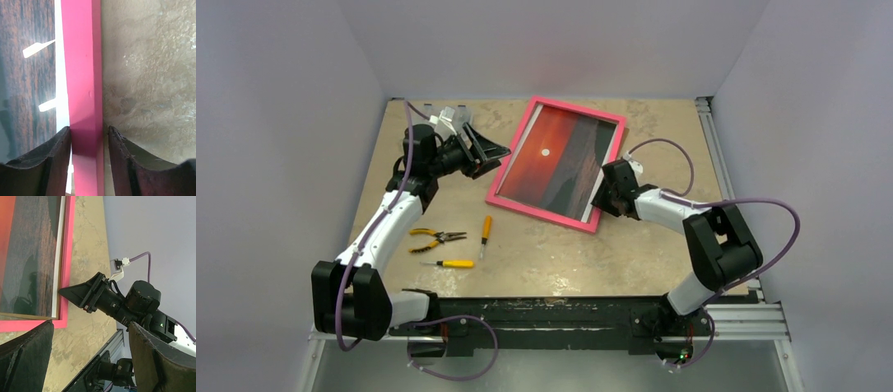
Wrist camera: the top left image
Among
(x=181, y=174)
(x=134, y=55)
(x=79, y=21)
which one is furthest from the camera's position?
(x=134, y=55)

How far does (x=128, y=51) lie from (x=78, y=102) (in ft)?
0.172

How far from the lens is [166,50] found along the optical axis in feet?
0.410

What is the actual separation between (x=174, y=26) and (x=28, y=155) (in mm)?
119

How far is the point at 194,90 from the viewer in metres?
0.126

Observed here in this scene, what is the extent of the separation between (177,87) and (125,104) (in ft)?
0.131

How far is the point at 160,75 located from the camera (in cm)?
13.0

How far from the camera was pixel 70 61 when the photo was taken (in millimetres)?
117

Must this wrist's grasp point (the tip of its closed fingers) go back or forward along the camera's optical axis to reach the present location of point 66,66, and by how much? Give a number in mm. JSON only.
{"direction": "back", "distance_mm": 30}

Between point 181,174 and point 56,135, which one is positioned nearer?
point 181,174

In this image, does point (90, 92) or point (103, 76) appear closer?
point (90, 92)

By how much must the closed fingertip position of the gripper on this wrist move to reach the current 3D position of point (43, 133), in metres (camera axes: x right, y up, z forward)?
(-0.045, -0.006, 0.020)

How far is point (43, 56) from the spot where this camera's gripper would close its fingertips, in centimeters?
7.4

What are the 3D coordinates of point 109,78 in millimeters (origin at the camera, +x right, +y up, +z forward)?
(9, 16, 141)

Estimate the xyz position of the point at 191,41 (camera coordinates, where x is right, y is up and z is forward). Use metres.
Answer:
(0.062, 0.038, 0.120)

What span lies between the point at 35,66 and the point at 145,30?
95 mm

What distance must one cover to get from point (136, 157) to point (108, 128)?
0.237 feet

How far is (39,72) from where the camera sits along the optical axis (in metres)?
0.153

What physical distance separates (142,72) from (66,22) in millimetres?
64

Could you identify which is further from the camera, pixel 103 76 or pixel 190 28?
pixel 103 76

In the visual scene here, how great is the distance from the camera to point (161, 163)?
74 mm

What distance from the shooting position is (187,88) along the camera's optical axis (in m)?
0.127

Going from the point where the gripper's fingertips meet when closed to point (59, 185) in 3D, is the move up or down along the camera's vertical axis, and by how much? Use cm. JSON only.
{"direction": "down", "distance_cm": 1.9}

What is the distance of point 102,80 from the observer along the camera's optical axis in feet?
0.468

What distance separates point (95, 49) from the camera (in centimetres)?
11.7

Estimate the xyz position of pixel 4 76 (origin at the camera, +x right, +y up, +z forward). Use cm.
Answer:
(-9.0, 2.1, 16.6)

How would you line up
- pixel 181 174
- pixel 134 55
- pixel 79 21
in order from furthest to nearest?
pixel 134 55, pixel 79 21, pixel 181 174
